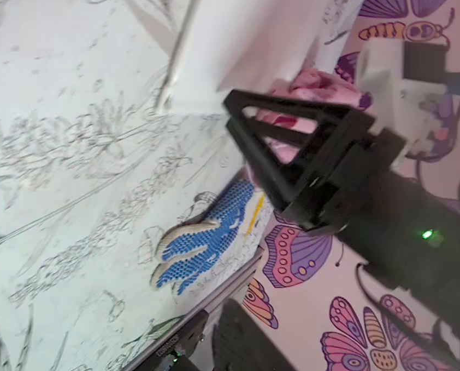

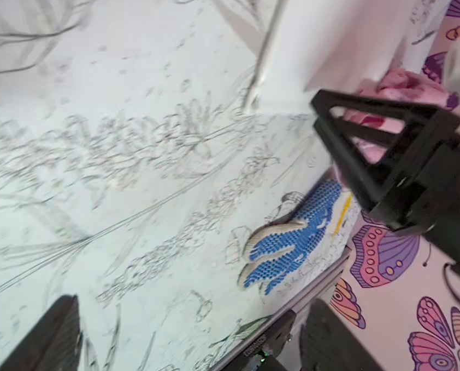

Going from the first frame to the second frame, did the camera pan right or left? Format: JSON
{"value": "left"}
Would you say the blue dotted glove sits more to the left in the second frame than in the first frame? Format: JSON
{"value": "no"}
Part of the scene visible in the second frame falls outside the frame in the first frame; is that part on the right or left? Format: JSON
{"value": "left"}
